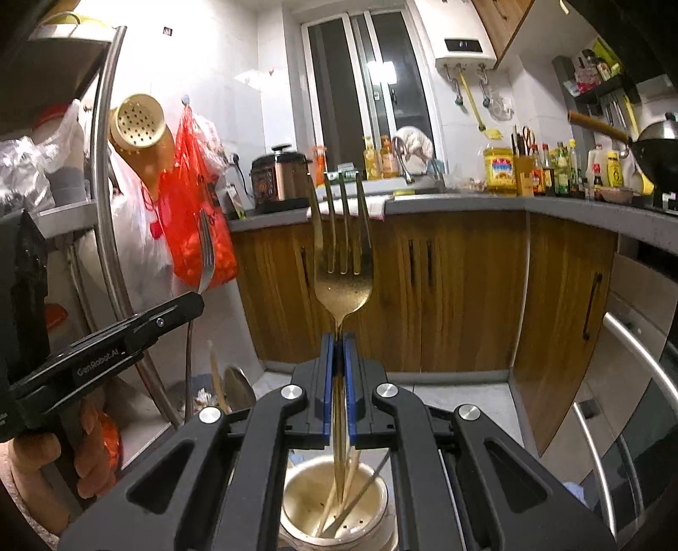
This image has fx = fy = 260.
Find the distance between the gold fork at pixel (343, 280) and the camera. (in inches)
About 4.6 inches.
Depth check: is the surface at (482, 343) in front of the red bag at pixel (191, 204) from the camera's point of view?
No.
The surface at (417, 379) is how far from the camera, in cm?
About 103.8 centimetres.
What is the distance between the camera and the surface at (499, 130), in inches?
About 39.5 inches.
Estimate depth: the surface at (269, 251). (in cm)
About 105.5 centimetres.
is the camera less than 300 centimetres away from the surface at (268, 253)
Yes.
